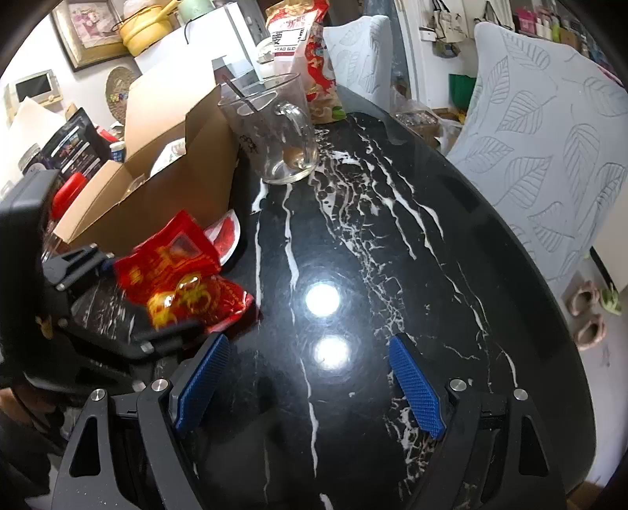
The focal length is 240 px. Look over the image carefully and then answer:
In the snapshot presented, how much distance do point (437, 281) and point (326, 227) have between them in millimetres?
99

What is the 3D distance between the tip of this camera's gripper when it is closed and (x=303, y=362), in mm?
23

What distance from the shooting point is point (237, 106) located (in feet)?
0.560

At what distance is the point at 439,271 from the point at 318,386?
0.107 m

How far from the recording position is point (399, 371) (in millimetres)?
100

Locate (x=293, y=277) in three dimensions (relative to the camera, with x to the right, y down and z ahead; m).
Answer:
(-0.012, 0.007, 0.178)

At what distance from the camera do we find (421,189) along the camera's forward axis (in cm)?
19.7

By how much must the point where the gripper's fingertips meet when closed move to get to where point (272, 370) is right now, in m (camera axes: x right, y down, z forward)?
(-0.024, 0.028, 0.011)

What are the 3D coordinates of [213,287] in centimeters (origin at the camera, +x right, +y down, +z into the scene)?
(-6.4, 1.3, 15.3)

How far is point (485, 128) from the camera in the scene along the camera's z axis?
0.360 metres

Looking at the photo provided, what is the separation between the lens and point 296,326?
0.154 m

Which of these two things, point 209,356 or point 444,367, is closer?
point 209,356

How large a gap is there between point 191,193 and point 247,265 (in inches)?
3.75

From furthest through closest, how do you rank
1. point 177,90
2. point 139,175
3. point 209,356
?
point 139,175
point 177,90
point 209,356

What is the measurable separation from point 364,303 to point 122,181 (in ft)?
1.553

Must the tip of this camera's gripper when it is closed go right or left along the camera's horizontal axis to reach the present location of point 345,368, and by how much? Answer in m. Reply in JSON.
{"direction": "right", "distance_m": 0.020}

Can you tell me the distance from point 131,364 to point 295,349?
10.0 cm

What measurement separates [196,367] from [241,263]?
0.127m

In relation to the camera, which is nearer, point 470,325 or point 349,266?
point 470,325

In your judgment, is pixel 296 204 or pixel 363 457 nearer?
pixel 363 457

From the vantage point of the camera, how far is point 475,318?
12.1cm

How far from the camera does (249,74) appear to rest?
0.534 metres

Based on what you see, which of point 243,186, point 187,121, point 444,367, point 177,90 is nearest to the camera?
point 444,367

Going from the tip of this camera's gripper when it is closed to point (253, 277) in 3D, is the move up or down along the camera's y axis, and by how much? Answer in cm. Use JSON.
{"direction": "up", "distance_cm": 2.9}

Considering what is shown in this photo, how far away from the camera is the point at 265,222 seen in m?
0.224

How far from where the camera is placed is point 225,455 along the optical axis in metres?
0.112

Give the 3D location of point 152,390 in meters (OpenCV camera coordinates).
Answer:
(-0.056, 0.044, 0.065)
